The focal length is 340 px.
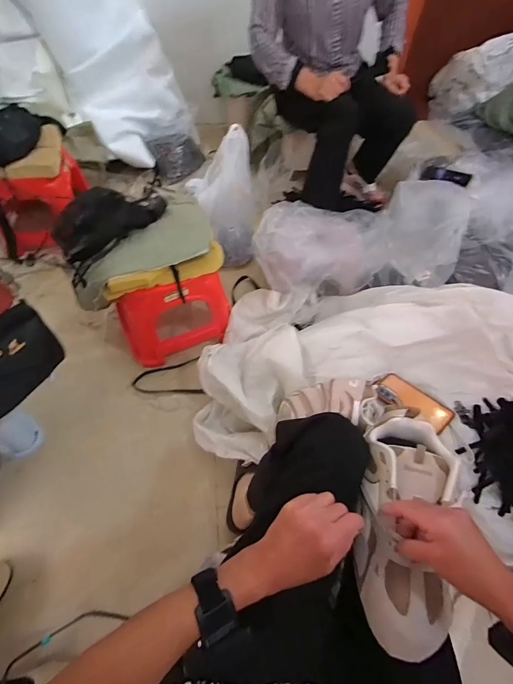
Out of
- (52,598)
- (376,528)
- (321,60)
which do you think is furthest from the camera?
(321,60)

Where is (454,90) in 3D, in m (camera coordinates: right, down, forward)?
(1.115, -1.415, 1.922)

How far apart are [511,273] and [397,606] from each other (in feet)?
3.503

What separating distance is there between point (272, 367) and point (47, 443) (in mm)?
608

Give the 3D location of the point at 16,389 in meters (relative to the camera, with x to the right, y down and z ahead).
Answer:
(-0.439, 0.087, 0.626)

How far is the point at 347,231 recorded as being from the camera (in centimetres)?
100.9

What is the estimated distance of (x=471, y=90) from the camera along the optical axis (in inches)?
72.95

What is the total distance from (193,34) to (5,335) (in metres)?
1.546

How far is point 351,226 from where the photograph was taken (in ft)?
3.407

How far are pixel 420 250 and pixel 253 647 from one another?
1.165m

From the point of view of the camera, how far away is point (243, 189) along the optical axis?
3.678ft

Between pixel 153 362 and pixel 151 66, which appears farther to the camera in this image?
pixel 151 66

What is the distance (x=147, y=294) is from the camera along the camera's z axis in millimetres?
836

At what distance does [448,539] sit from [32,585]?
808 mm

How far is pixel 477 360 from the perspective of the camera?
76.2 cm

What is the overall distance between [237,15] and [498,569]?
1.875 meters

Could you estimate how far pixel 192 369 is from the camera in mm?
966

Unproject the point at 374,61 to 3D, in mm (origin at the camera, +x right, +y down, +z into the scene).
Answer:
(398, -952, 1158)

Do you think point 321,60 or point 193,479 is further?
point 321,60

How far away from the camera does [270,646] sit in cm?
39.3

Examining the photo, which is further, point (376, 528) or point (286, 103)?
point (286, 103)

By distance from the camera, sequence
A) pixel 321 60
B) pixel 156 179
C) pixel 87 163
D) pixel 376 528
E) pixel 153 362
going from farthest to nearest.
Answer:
1. pixel 156 179
2. pixel 87 163
3. pixel 321 60
4. pixel 153 362
5. pixel 376 528

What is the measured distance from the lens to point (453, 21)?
1.880m
